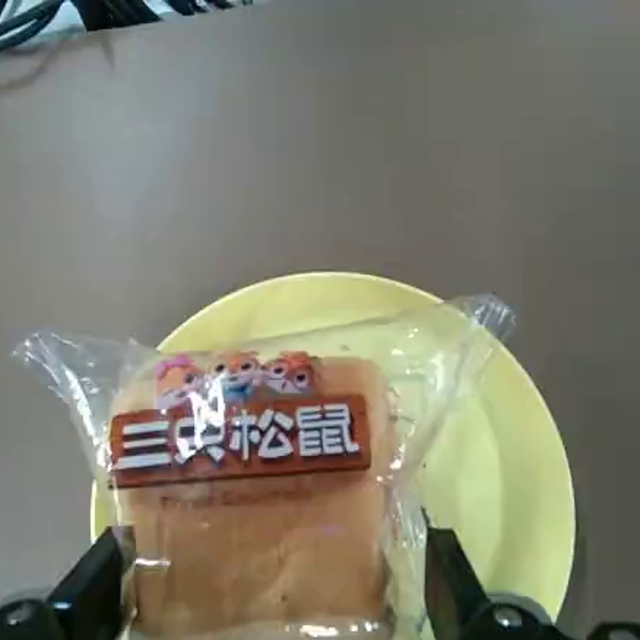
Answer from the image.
The lateral move that lines the hand up with the yellow plate at pixel <506, 456> is 8.5cm to the right.
Ignoring sideways offset, the yellow plate at pixel <506, 456> is ahead of the fingertips along the gripper's pointing direction by 7.6cm.
